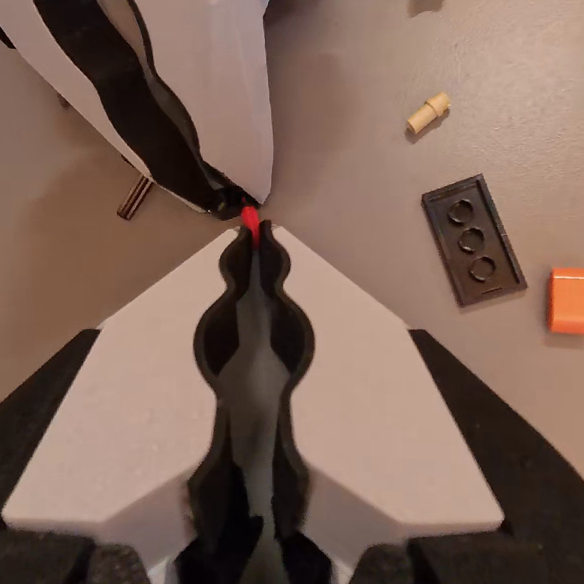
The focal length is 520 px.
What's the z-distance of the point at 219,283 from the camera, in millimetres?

105 millimetres

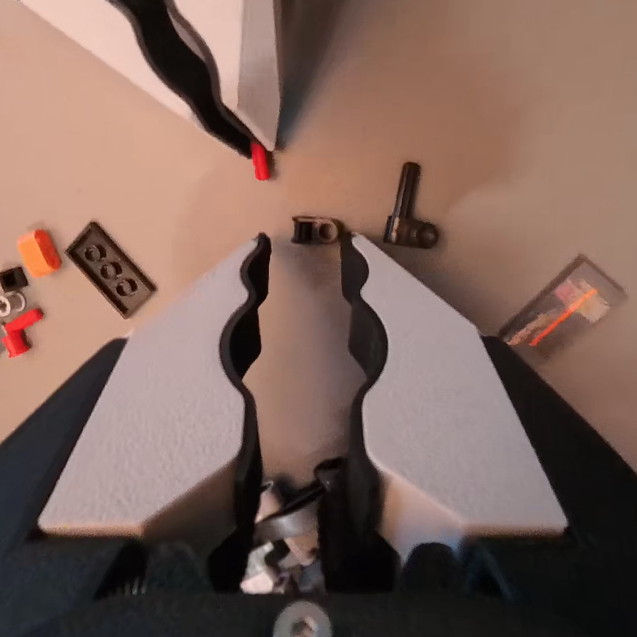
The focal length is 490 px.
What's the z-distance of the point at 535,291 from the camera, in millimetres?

147 millimetres

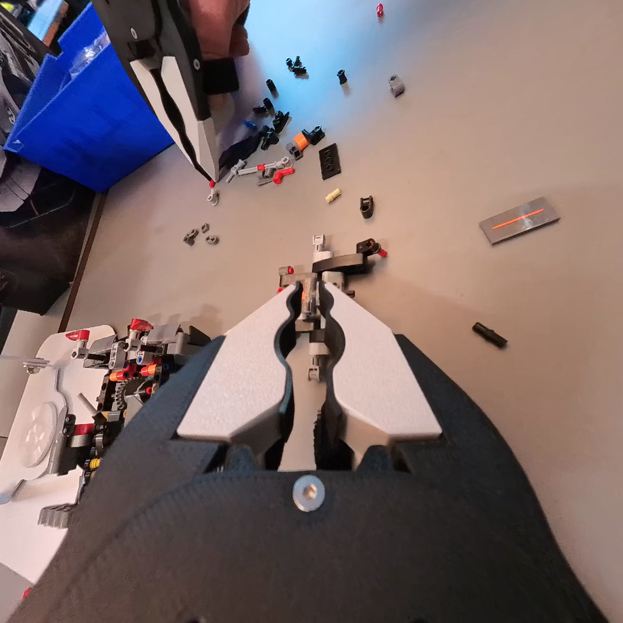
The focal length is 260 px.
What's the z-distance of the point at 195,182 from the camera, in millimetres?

306 millimetres

